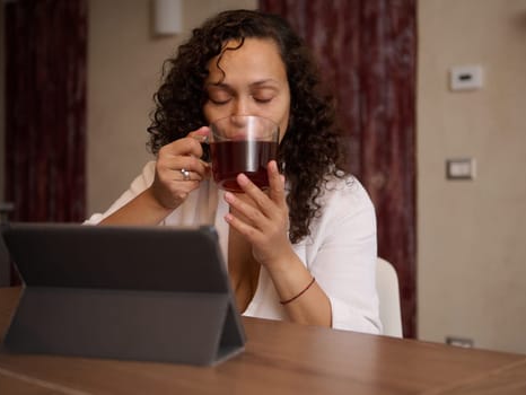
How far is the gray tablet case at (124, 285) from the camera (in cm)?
67.7
